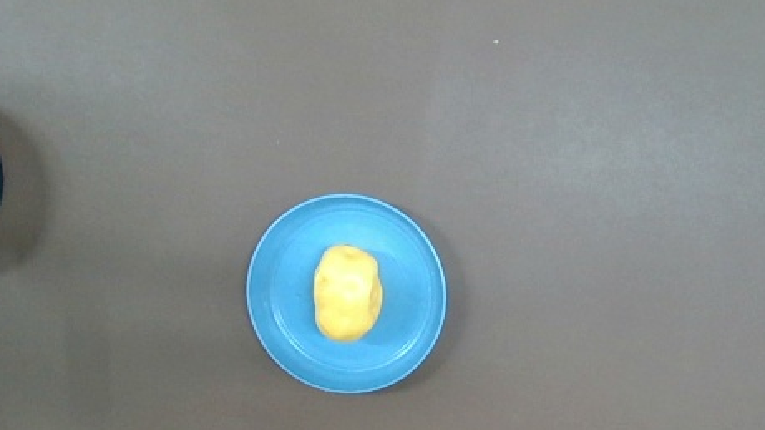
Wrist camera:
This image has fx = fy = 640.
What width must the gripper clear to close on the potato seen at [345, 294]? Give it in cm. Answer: Close to 7 centimeters.
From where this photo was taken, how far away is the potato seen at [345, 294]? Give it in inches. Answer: The depth is 24 inches.
